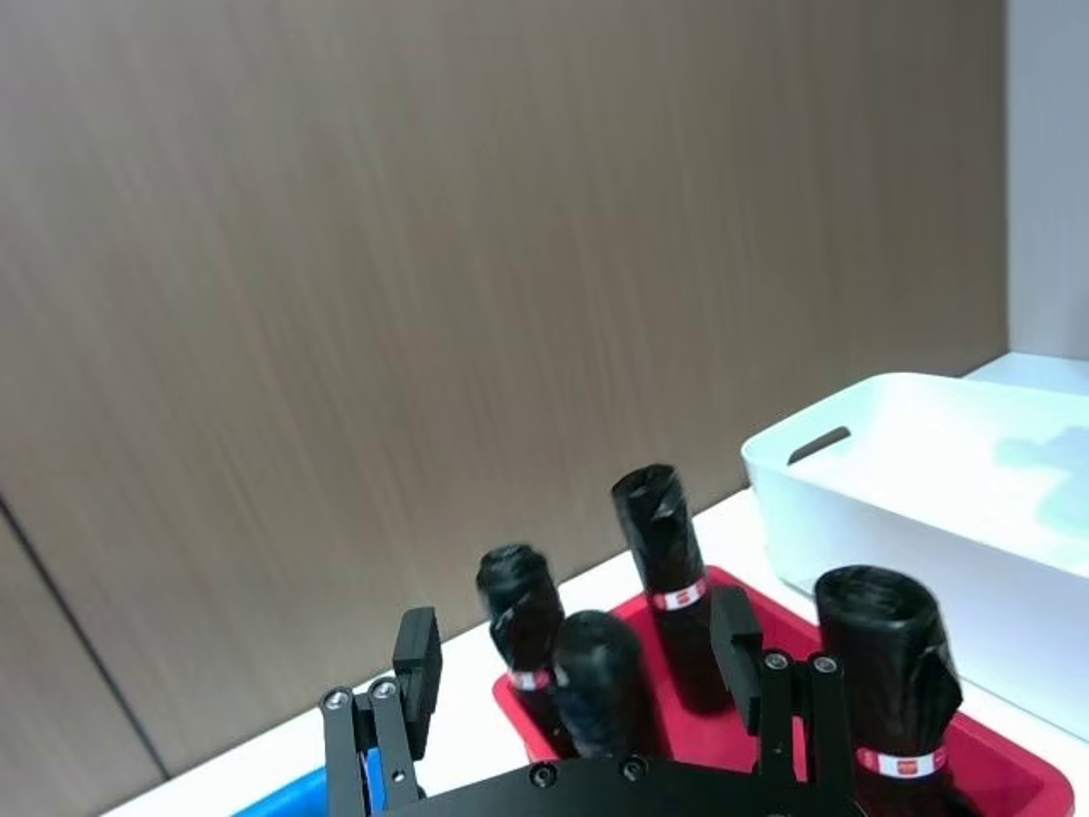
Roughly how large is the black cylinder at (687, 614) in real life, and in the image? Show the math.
Physical span ≈ 16.1 cm
Endpoints: (639, 470), (718, 708)
Span in pixels = √((718 − 639)² + (708 − 470)²) = 251 px
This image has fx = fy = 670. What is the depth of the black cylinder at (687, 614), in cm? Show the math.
Depth = focal length × physical span ÷ span in pixels = 670 × 16.1 ÷ 251 = 43.0 cm
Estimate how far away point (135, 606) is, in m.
0.461
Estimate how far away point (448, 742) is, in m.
0.472
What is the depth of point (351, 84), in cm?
45.8
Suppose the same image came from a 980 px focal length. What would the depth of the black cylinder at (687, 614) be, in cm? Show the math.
Depth = focal length × physical span ÷ span in pixels = 980 × 16.1 ÷ 251 = 62.9 cm
